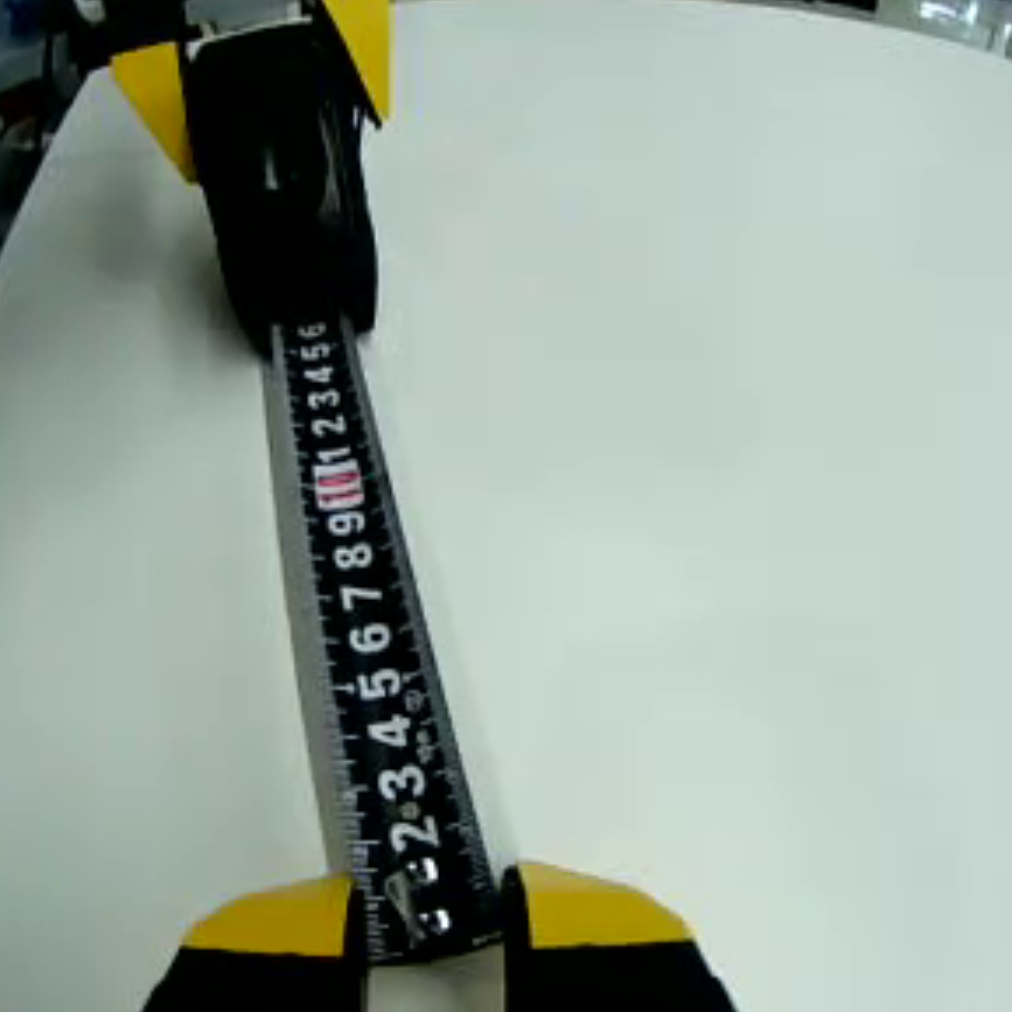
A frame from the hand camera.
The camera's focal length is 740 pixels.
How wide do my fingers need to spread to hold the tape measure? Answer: 0.025 m
